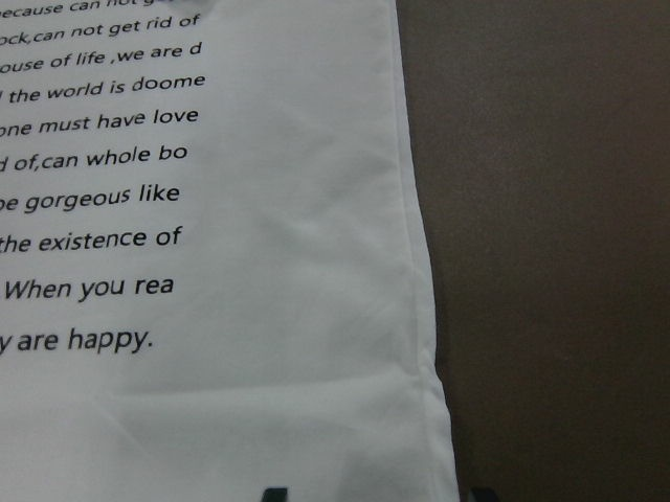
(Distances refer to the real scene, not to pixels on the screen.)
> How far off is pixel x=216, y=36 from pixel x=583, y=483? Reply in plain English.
26.4 cm
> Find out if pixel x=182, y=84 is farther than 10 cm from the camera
Yes.
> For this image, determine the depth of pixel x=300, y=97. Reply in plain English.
I'd estimate 23.9 cm.
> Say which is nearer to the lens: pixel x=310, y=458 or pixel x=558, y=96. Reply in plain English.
I'd say pixel x=310, y=458.
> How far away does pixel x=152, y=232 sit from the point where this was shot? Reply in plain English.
That's 21.6 cm.
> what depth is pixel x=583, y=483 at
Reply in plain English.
The depth is 16.0 cm.
